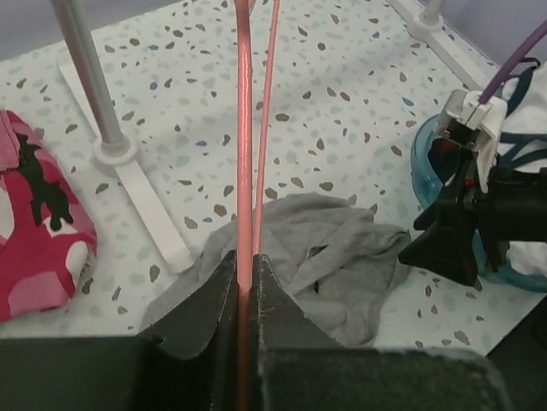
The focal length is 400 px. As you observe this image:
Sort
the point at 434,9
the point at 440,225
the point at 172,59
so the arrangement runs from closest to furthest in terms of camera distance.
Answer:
the point at 440,225, the point at 172,59, the point at 434,9

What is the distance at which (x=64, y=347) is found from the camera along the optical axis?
34 millimetres

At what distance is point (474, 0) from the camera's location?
72.8 cm

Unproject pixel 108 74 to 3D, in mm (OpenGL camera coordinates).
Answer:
(-249, 197, -586)

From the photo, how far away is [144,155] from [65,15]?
22.8cm

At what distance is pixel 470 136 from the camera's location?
306mm

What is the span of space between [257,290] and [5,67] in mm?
649

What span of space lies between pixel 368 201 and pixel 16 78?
1.752 feet

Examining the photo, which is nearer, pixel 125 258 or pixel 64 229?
pixel 64 229

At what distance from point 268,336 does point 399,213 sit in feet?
1.620

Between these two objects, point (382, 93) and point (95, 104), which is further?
point (382, 93)

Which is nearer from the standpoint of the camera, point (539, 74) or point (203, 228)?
point (203, 228)

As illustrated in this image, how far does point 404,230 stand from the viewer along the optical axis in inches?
20.10

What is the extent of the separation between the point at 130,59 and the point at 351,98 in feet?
1.147

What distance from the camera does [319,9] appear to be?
71.0 cm

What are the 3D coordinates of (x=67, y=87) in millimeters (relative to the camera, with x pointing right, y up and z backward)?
(-300, 171, -565)

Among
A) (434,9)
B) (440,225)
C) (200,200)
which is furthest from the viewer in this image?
(434,9)

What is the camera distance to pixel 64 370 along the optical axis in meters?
0.032

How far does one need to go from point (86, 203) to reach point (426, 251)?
1.306ft

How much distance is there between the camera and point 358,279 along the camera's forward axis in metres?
0.472

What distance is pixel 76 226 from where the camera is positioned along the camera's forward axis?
0.429 metres

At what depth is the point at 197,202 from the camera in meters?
0.509

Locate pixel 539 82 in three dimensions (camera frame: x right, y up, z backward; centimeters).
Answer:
(36.0, 16.6, -52.9)
